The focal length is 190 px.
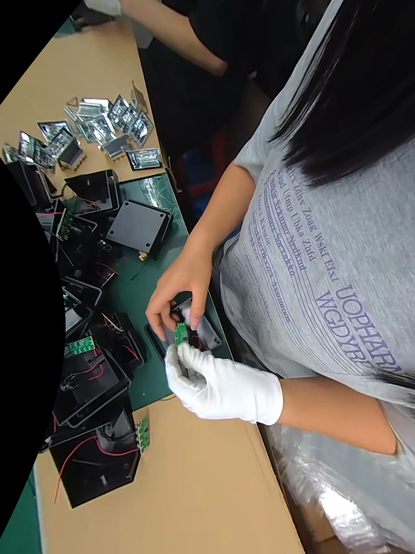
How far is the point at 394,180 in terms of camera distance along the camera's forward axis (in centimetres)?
13.6

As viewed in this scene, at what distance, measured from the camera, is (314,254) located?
0.189m

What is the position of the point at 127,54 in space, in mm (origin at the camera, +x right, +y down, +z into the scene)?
(-216, -604, 508)

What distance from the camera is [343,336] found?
17.1cm

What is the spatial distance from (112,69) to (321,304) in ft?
2.804

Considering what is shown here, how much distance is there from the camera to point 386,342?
0.493 feet

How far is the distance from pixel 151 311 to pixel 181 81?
0.847 metres

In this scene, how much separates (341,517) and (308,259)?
0.724 m

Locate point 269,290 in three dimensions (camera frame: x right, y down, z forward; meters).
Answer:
(0.077, 0.017, 0.232)

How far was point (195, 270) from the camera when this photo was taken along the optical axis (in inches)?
10.17

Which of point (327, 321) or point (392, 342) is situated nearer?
point (392, 342)

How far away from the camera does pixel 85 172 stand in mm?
406

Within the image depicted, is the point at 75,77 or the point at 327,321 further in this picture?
the point at 75,77

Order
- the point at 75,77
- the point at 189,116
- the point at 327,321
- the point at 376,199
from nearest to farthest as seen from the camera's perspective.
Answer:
1. the point at 376,199
2. the point at 327,321
3. the point at 75,77
4. the point at 189,116

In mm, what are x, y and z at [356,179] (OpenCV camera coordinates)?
(122, -80, 154)

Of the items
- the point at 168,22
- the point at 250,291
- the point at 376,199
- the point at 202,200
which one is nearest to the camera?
the point at 376,199

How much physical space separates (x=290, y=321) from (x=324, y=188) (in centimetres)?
13.7

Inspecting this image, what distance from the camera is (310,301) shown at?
0.624 ft

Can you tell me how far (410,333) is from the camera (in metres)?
0.139

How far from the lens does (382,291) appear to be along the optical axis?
14.9 centimetres

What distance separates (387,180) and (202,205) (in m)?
1.094

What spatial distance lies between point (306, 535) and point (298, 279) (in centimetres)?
80.9

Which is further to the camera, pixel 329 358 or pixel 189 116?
pixel 189 116
